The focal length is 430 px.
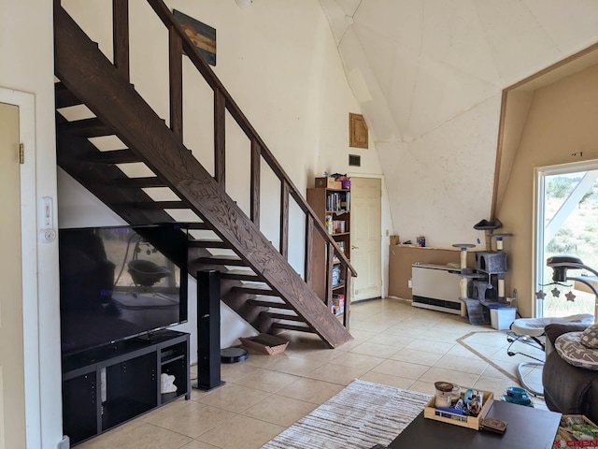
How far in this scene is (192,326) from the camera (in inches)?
165

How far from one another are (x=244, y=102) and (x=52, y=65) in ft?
8.29

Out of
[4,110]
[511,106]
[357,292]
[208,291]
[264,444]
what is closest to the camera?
[4,110]

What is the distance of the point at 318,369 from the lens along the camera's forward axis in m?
4.05

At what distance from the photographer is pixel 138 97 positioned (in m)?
2.68

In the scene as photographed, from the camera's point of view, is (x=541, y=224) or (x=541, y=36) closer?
(x=541, y=36)

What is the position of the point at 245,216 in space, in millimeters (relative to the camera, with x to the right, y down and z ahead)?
(-420, -62, 3396)

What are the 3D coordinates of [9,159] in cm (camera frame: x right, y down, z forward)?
(-151, -34, 226)

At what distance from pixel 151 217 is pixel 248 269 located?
1151 mm

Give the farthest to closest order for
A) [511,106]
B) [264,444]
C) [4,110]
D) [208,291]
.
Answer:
[511,106], [208,291], [264,444], [4,110]

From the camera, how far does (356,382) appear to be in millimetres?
3711

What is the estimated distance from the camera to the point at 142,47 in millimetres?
3727

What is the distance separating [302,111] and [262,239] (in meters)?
2.55

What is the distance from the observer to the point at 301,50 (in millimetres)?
5434

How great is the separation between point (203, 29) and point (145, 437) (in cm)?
357

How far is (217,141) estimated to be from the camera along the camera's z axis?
10.3 ft

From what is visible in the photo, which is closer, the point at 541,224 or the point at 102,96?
the point at 102,96

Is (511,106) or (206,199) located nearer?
(206,199)

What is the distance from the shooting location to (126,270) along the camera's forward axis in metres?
2.99

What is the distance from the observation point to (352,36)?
5891 mm

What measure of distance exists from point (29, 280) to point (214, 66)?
286 cm

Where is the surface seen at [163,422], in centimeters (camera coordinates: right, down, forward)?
(-95, 138, 303)

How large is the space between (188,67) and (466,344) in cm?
417
